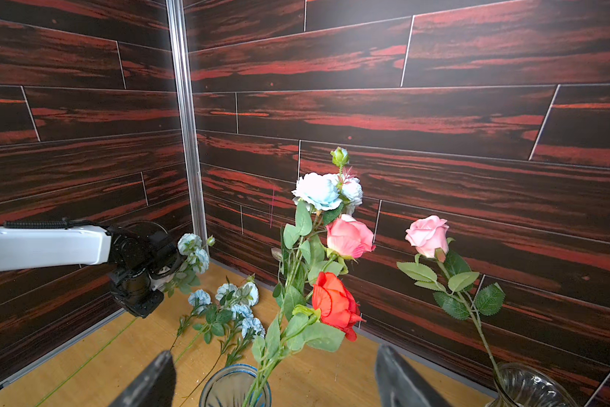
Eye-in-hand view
Q: To get my fingers lined up with the thick green artificial stem located at (462, 299), which way and how far do I move sideways?
(a) right: 0.29 metres (b) left: 0.29 metres
A: a
Q: Robot, is the red rose located at (333, 299) under 0.3 metres from your finger tips?
(a) Yes (b) No
A: a
Q: How should I move — left/right, up/down — so the gripper aims at the vase located at (225, 392)?
(a) right: 0.07 metres; down: 0.31 metres (b) left: 0.07 metres; up: 0.31 metres (c) right: 0.07 metres; up: 0.31 metres (d) left: 0.07 metres; down: 0.31 metres
A: d
